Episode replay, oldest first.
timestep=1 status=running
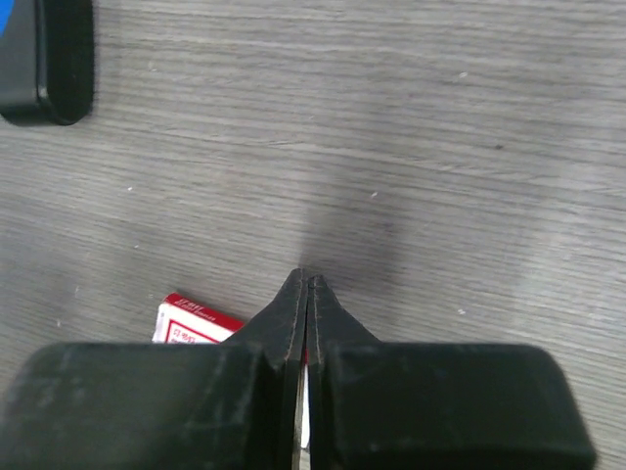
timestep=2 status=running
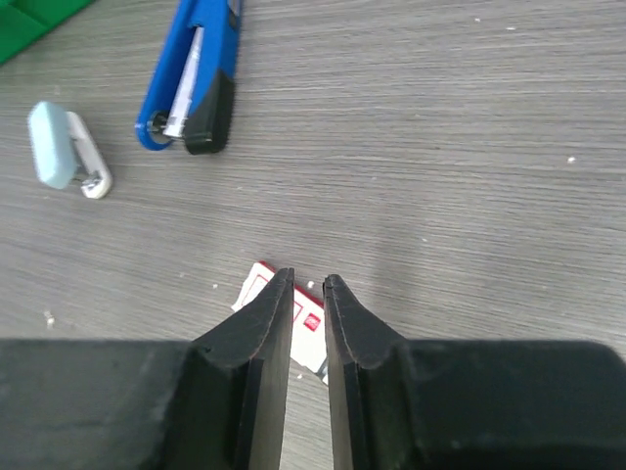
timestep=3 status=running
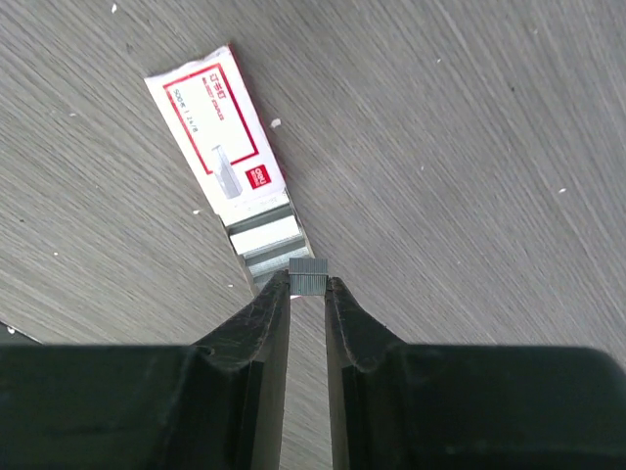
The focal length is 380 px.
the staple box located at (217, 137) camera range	17.3 cm
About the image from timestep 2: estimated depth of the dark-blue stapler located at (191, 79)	30.2 cm
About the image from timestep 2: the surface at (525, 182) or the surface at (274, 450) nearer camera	The surface at (274, 450)
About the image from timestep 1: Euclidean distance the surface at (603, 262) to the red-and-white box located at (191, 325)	15.2 cm
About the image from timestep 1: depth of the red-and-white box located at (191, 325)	15.7 cm
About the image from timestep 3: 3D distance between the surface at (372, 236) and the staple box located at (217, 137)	10.2 cm
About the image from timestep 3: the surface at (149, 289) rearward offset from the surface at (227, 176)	3.7 cm
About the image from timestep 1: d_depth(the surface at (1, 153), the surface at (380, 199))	4.3 cm
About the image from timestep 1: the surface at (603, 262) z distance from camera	12.5 cm
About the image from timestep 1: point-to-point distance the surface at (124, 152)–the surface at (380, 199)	11.2 cm
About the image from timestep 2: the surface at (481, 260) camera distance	22.4 cm
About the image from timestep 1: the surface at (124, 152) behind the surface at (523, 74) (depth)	4.4 cm
